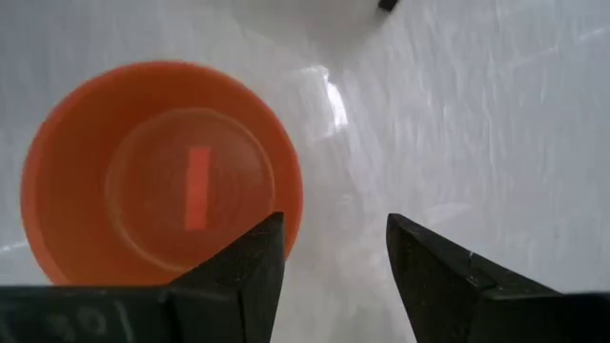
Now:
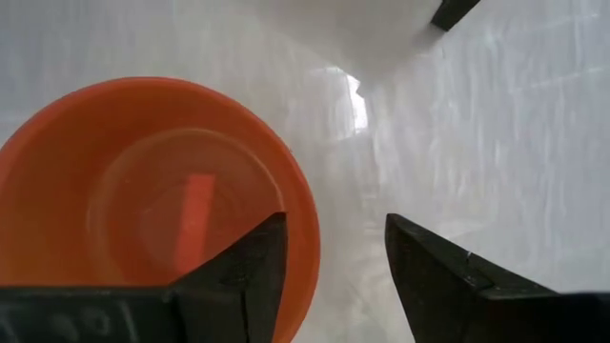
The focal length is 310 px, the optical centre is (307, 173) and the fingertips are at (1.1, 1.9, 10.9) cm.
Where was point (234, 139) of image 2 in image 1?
[228, 118]
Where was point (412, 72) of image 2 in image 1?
[370, 54]
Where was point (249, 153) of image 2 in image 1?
[245, 132]
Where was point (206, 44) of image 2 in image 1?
[190, 41]
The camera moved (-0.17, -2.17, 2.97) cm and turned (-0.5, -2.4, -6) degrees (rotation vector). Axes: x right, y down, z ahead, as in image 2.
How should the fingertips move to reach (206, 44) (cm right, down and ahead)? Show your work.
Match in image 1: (190, 41)
Lens distortion: small
Without the rotation = (190, 41) rotated by (0.5, 2.4, 6) degrees = (219, 29)
Shift in y = 29 − 44 = -15 px
Pixels from centre = 29 − 173 = -144 px
Depth = (focal length × move down − pixels from centre × move ahead) ÷ shift = (310 × (-2.17) − (-144) × 2.97) ÷ (-15) = (-672.7 − (-427.68)) ÷ (-15) = -245.02 ÷ (-15) = 16.3 cm
Right of the camera = (x − centre x) × depth ÷ focal length = (206 − 307) × 16.3 ÷ 310 = -5.3 cm
Down from the camera = (y − centre y) × depth ÷ focal length = (44 − 173) × 16.3 ÷ 310 = -6.8 cm
Offset = (right, down, depth) − fingertips = (-5.3, -6.8, 16.3) − (1.1, 1.9, 10.9) = (-6.4, -8.7, 5.4) cm
Between the fingers? no
